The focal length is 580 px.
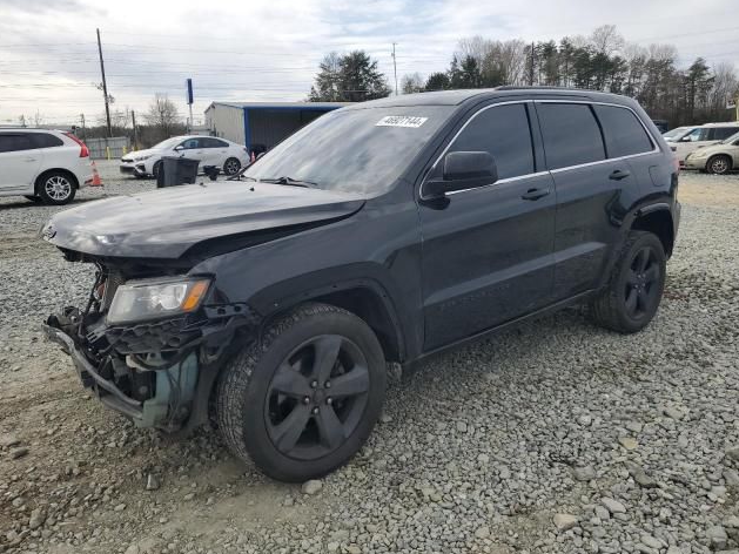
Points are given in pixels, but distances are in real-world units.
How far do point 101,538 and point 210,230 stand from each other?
136 centimetres

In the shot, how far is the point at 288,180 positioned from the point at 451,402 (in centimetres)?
165

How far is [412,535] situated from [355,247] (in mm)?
1268

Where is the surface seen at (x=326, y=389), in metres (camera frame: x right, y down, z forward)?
(-0.20, 0.52, 2.67)

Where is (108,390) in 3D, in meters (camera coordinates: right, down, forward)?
(-1.12, 0.48, 2.47)

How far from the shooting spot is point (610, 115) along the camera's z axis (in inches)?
170

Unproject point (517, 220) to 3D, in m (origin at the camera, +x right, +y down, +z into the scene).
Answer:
(0.87, -0.34, 3.42)

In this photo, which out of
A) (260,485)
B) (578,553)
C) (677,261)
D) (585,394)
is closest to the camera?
(578,553)

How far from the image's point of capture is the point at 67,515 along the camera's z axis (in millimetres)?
2537

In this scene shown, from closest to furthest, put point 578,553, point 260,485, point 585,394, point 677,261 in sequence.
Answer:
point 578,553
point 260,485
point 585,394
point 677,261

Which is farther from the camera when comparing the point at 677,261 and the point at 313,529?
the point at 677,261

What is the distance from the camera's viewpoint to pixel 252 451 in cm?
251

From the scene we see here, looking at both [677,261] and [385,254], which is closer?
[385,254]

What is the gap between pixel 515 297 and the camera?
3483mm

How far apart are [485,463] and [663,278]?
8.82ft

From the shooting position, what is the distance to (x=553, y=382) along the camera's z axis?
3748 mm

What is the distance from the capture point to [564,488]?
105 inches

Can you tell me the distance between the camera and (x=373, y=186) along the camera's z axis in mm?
2987

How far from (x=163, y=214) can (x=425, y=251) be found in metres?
1.27

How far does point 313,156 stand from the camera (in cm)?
356

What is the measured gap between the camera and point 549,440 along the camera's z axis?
3060 mm

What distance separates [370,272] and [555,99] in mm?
2075

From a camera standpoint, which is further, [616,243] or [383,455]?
[616,243]
